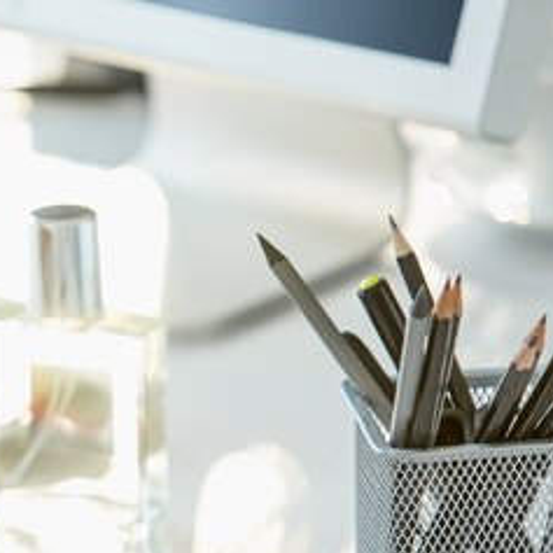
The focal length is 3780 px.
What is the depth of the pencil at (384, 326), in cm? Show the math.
Edges: (359, 286), (398, 366)
Real span across the line of sight ≈ 3.3 cm
Apparent span = √((398 - 359)² + (366 - 286)²) = 89 px
Distance = focal length × real span / apparent span = 3780 × 3.3 / 89 = 140.2 cm
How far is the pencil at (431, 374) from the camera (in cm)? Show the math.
Edges: (453, 280), (422, 449)
Real span across the line of sight ≈ 6.3 cm
Apparent span = √((453 - 422)² + (449 - 280)²) = 172 px
Distance = focal length × real span / apparent span = 3780 × 6.3 / 172 = 138.5 cm
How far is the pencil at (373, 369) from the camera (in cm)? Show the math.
Edges: (344, 331), (394, 396)
Real span across the line of sight ≈ 3.1 cm
Apparent span = √((394 - 344)² + (396 - 331)²) = 82 px
Distance = focal length × real span / apparent span = 3780 × 3.1 / 82 = 142.9 cm
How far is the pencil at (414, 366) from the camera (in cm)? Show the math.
Edges: (425, 287), (397, 447)
Real span across the line of sight ≈ 5.9 cm
Apparent span = √((425 - 397)² + (447 - 287)²) = 162 px
Distance = focal length × real span / apparent span = 3780 × 5.9 / 162 = 137.7 cm
